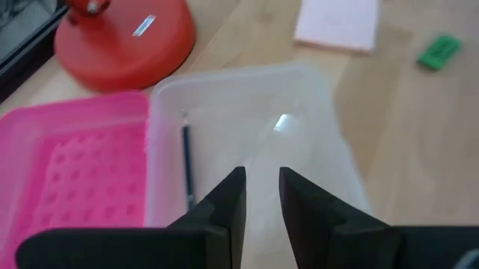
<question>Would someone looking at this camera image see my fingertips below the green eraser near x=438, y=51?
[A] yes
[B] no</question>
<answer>A</answer>
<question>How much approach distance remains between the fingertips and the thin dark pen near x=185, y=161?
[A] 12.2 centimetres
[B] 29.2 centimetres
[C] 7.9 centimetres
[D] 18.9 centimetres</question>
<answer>C</answer>
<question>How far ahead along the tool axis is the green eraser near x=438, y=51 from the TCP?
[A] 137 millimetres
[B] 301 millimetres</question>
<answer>A</answer>
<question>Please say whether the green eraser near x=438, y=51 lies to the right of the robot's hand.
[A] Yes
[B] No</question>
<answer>A</answer>
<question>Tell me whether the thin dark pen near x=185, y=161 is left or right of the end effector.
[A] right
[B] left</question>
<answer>B</answer>
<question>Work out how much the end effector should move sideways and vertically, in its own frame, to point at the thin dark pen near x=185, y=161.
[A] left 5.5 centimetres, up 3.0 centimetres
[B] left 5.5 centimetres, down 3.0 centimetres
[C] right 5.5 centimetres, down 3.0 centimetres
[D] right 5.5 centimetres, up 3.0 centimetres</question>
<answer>B</answer>
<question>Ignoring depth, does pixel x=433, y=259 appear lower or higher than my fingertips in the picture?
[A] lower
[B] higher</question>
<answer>A</answer>
